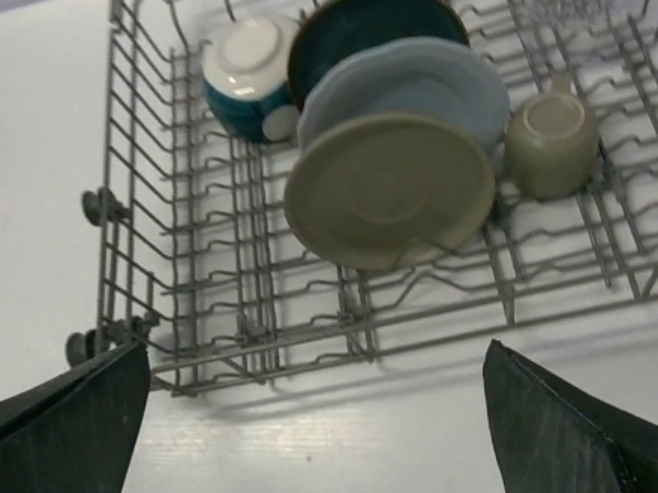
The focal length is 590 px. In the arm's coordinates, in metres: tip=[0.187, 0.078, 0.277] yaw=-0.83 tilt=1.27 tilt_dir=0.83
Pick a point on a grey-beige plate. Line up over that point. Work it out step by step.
Grey-beige plate: at (390, 191)
Going straight down, the gripper lands at: (439, 463)
Gap right in the image ≈ -0.014 m
Gap up in the image ≈ 0.173 m
Image right, in the arm's axes = (cos(yaw), sin(yaw)) = (cos(-0.83), sin(-0.83)) = (0.675, -0.738)
Image up, in the arm's axes = (-sin(yaw), cos(yaw)) = (0.738, 0.675)
Move = gap right · image right + gap up · image up = -0.014 · (0.675, -0.738) + 0.173 · (0.738, 0.675) = (0.118, 0.127) m
Goal = tip + move = (0.187, 0.078) + (0.118, 0.127) = (0.305, 0.205) m
Distance to move = √(0.118² + 0.127²) = 0.173 m
Lined up before the move (within 0.02 m)? 0.173 ≥ 0.02, so no
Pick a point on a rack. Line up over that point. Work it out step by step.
Rack: at (219, 307)
Going straight down, the gripper lands at: (439, 463)
Gap right in the image ≈ -0.170 m
Gap up in the image ≈ 0.125 m
Image right, in the arm's axes = (cos(yaw), sin(yaw)) = (cos(-0.83), sin(-0.83)) = (0.675, -0.738)
Image up, in the arm's axes = (-sin(yaw), cos(yaw)) = (0.738, 0.675)
Move = gap right · image right + gap up · image up = -0.170 · (0.675, -0.738) + 0.125 · (0.738, 0.675) = (-0.023, 0.210) m
Goal = tip + move = (0.187, 0.078) + (-0.023, 0.210) = (0.164, 0.288) m
Distance to move = √((-0.023)² + 0.210²) = 0.211 m
Lined up before the move (within 0.02 m)? 0.211 ≥ 0.02, so no
